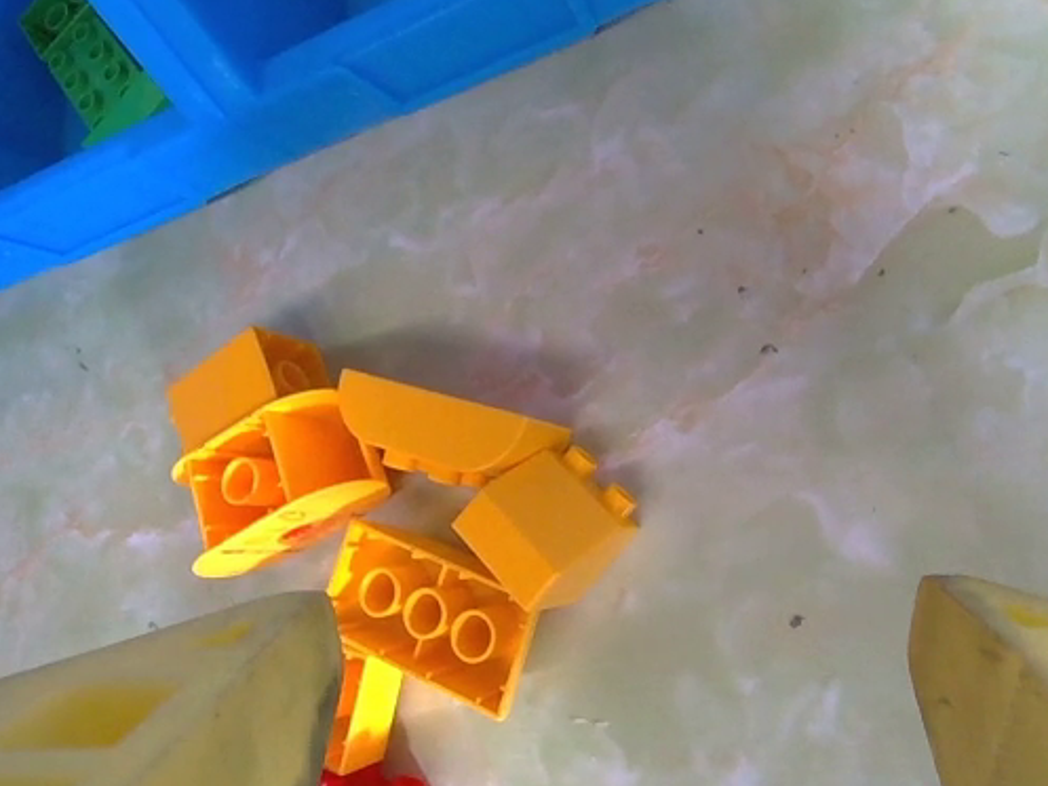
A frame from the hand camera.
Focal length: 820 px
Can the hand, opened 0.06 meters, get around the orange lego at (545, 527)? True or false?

True.

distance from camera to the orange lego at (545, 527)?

21.2 centimeters.

